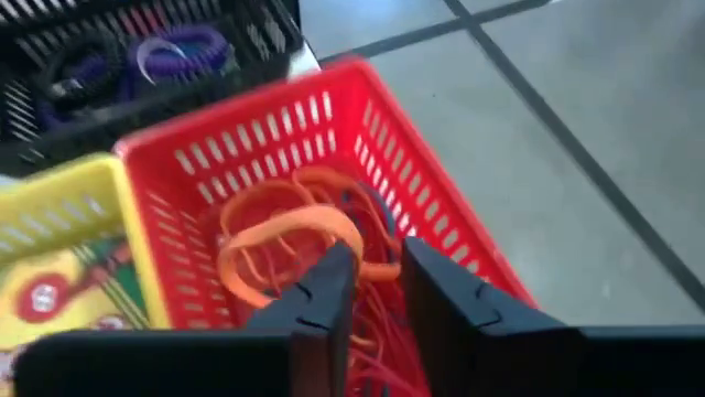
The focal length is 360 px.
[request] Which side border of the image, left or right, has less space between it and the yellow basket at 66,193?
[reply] left
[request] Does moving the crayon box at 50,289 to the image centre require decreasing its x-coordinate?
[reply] no
